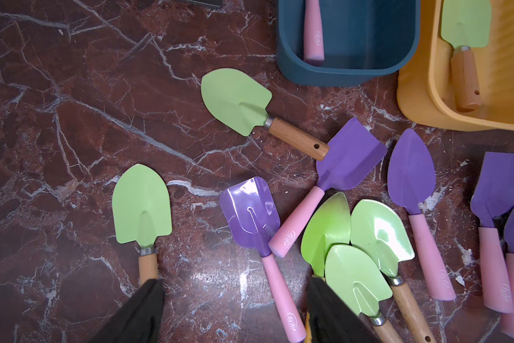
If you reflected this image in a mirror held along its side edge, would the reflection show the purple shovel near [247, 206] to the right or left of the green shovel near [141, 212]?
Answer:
left
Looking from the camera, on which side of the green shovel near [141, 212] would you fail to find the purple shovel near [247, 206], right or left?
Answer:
left
